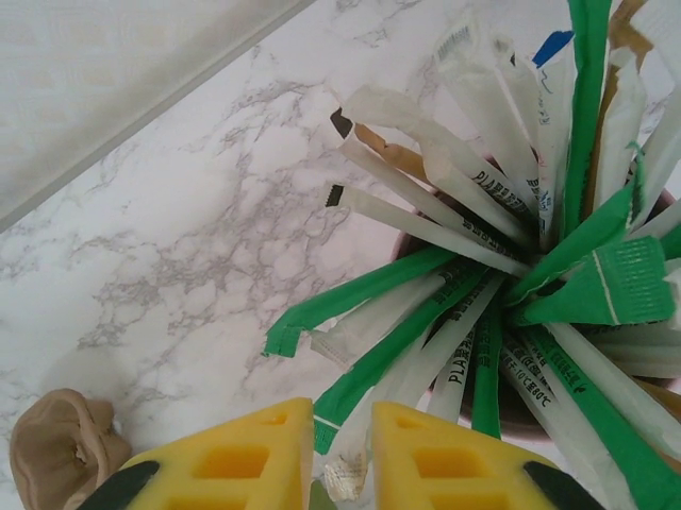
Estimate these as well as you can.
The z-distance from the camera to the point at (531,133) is 12.1cm.
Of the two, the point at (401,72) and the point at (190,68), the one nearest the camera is the point at (401,72).
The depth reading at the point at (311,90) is 35.7cm.
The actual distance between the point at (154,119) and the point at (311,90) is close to 17.2cm.
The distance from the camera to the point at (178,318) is 38.5cm.
